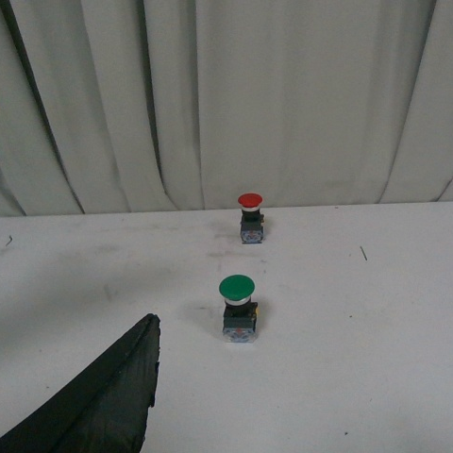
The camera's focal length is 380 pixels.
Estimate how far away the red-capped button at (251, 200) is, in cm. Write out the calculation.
True span ≈ 3.8 cm
Opposite edges: (238, 200), (262, 200)
Apparent span = 262 - 238 = 24 px
Depth = focal length · true span / apparent span = 380 · 3.8 / 24 = 60.2 cm
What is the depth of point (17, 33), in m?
0.54
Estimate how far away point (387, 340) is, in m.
0.43
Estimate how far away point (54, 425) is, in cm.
6.4
